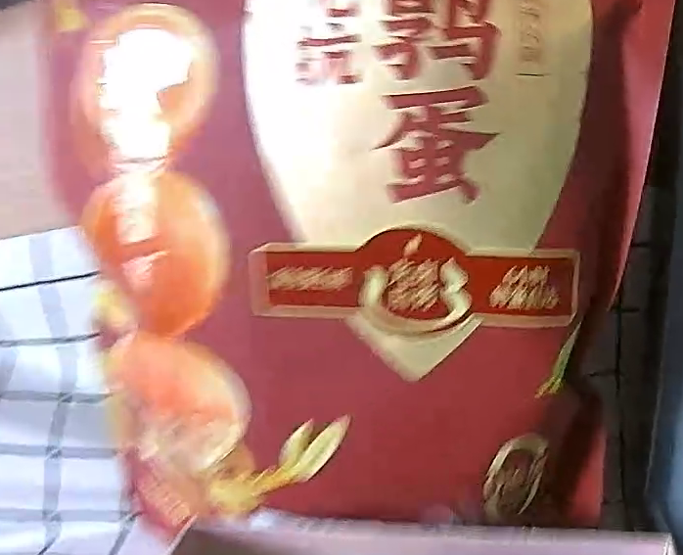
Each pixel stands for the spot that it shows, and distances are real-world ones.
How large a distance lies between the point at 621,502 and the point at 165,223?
0.757 ft

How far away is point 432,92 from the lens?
244mm

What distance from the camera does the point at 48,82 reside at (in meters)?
0.32

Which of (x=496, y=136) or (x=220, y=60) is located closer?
(x=496, y=136)

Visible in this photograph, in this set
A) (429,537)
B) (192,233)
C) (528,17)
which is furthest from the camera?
(192,233)

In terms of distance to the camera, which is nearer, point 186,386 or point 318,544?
point 318,544

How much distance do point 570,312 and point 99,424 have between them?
0.29 meters

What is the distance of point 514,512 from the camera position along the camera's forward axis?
0.922 ft

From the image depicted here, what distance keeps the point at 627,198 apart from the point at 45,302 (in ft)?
1.09

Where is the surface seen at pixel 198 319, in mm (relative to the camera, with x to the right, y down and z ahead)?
(-58, 15, 294)

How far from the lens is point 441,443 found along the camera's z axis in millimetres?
273

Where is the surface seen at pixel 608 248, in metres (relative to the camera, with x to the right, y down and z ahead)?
(0.094, -0.013, 0.252)

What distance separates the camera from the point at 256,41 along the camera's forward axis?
10.24 inches

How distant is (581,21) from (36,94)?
301 millimetres

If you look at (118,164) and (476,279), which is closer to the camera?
(476,279)

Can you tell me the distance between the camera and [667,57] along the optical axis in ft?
0.77

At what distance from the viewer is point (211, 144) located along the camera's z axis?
274mm

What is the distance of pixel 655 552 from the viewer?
0.24 metres

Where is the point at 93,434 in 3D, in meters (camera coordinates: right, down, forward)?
(-0.149, 0.086, 0.412)

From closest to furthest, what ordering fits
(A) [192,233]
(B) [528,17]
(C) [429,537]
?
1. (B) [528,17]
2. (C) [429,537]
3. (A) [192,233]

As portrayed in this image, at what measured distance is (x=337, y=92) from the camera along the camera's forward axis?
0.25 metres

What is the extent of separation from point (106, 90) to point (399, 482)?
20.3 cm

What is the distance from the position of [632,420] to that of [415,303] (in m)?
0.11
